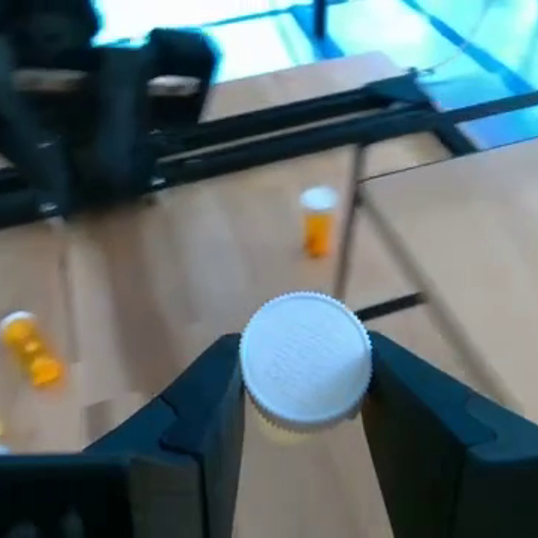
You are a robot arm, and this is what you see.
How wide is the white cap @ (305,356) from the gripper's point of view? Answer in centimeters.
2.5 cm.
